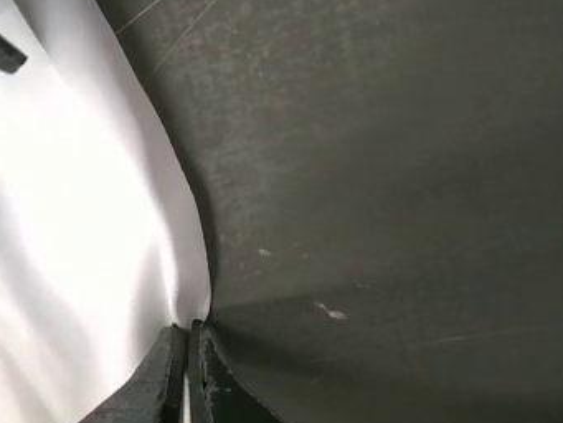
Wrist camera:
range to the spot at (400, 23)	12cm
the spot at (385, 213) distance to camera	13cm
the spot at (217, 38) depth value	13cm
true distance the spot at (217, 38) to the spot at (162, 232)	4cm
the spot at (162, 232) distance from lens	14cm
the spot at (288, 14) depth estimate	12cm
measured depth of the spot at (223, 304)	14cm
